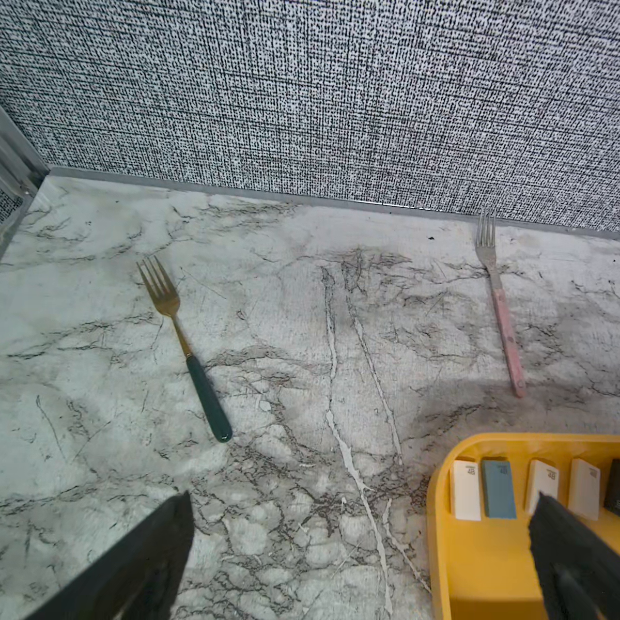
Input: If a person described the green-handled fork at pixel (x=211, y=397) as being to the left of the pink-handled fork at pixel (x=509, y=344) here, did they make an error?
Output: No.
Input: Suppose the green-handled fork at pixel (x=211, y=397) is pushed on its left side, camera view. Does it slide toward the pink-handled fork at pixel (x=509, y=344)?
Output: Yes.
